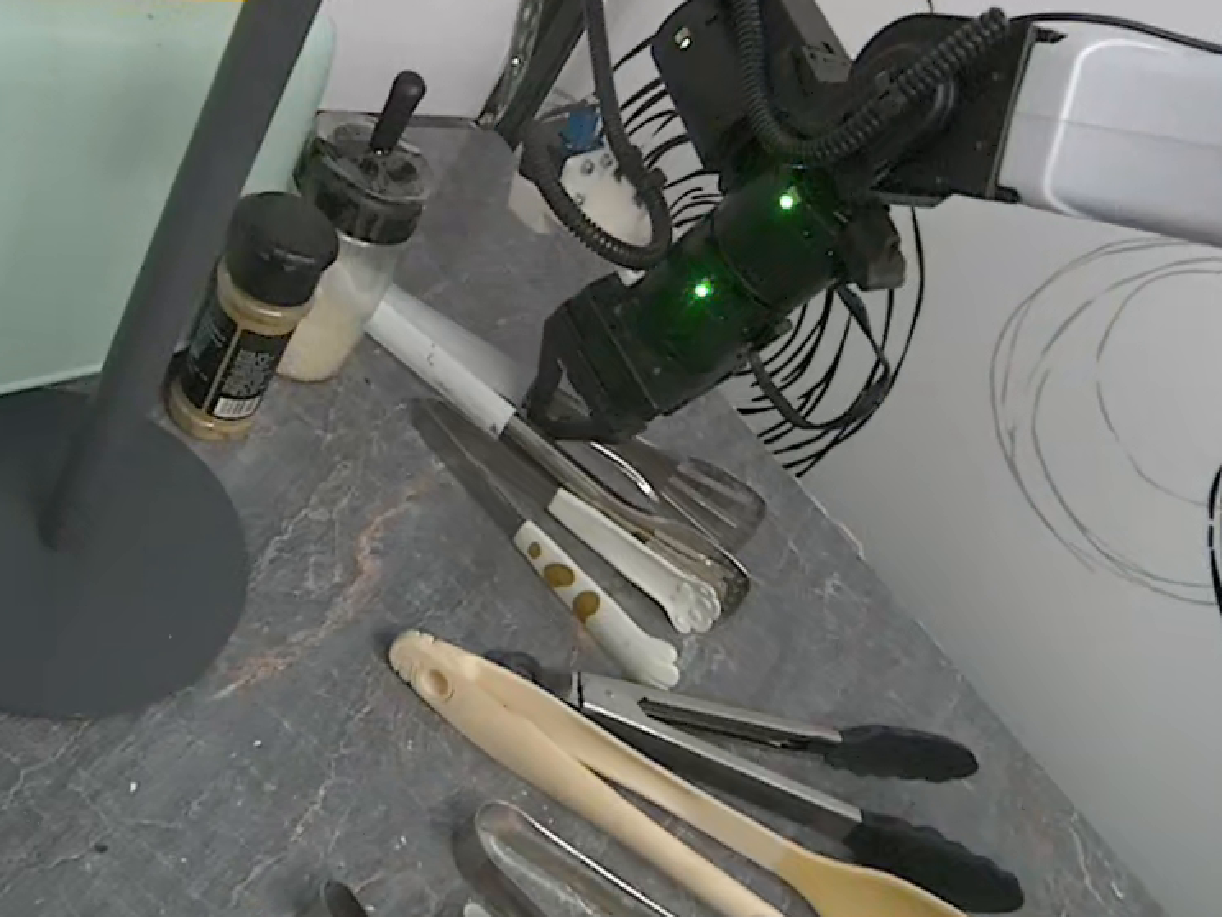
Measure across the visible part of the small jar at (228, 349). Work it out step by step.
True size ~ 11.2 cm
Edges: (188, 433), (302, 198)
Size in pixels = sqrt((302 - 188)**2 + (433 - 198)**2) = 261 px
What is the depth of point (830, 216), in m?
0.439
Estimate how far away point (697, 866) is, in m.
0.427
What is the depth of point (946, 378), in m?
0.713
